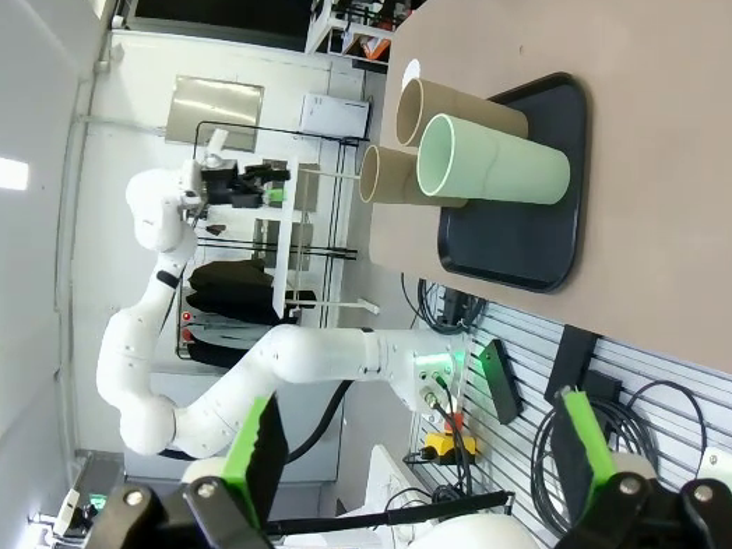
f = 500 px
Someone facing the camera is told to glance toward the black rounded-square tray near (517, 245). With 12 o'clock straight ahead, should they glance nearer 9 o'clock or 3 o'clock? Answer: 9 o'clock
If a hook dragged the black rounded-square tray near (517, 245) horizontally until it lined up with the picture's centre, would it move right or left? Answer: left
